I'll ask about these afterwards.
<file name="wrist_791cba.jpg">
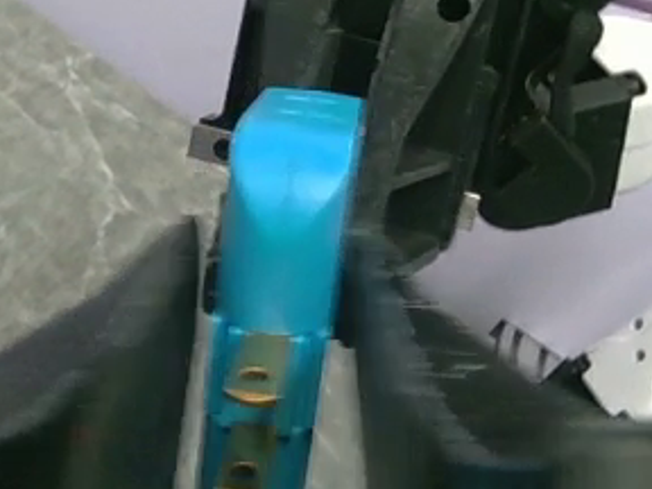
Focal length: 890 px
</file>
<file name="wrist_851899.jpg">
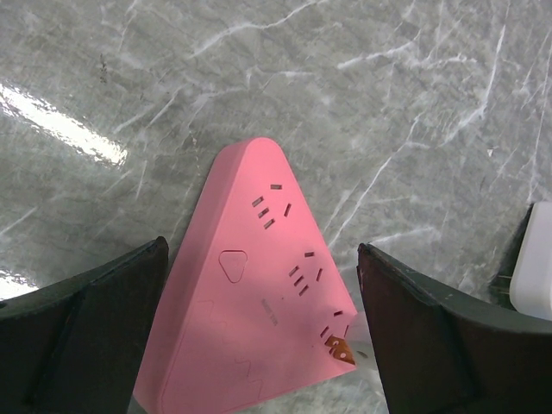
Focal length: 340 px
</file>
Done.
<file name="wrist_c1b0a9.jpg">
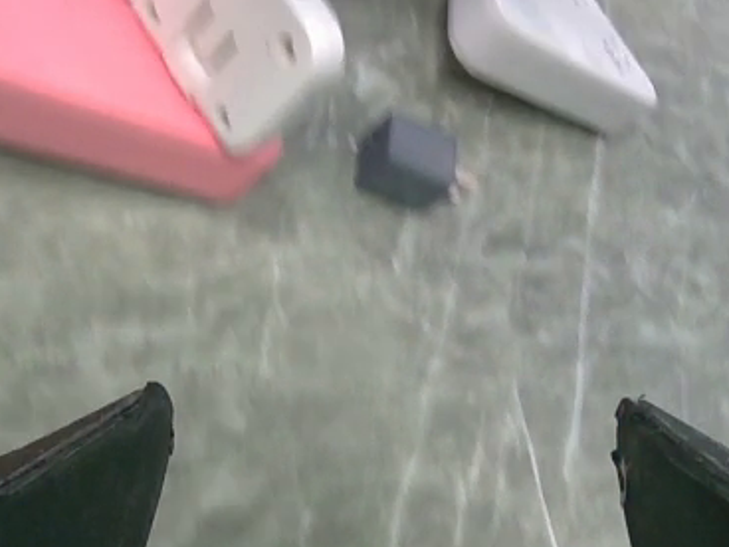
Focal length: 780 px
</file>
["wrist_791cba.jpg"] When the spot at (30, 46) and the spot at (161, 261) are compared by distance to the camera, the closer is the spot at (161, 261).
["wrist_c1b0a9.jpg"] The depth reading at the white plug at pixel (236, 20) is 235 mm.
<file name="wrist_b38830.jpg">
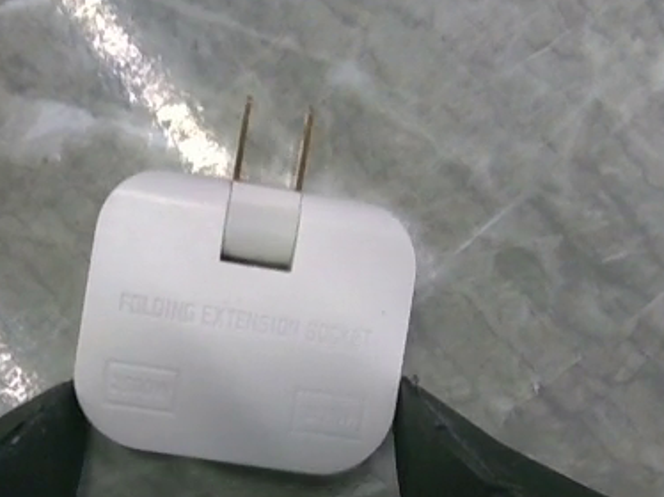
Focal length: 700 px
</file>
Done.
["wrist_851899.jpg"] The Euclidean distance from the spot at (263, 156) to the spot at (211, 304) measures 73 mm.
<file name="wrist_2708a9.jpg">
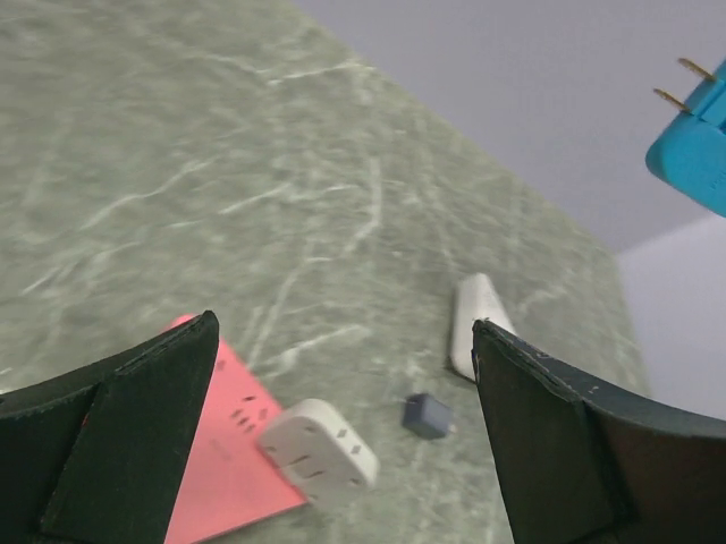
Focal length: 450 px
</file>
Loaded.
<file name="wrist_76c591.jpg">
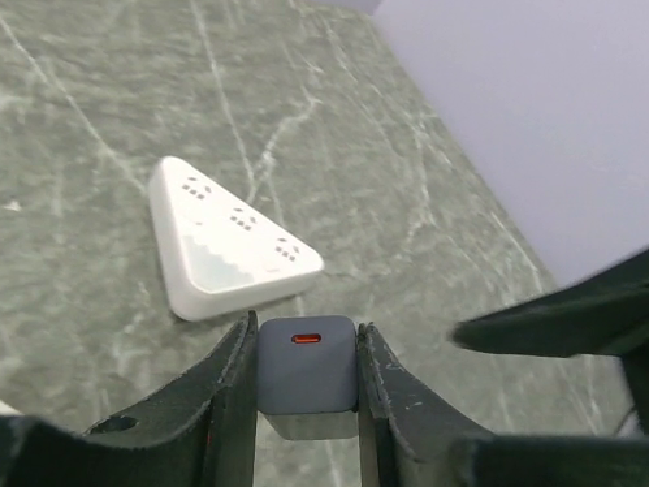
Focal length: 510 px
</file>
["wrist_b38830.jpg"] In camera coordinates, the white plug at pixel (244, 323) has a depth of 132 mm.
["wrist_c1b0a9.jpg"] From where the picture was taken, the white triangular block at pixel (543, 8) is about 371 mm away.
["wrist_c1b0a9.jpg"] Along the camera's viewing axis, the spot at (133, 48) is 256 mm out.
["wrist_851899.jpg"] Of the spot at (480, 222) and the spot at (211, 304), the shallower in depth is the spot at (211, 304).
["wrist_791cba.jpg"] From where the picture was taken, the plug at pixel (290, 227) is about 113 mm away.
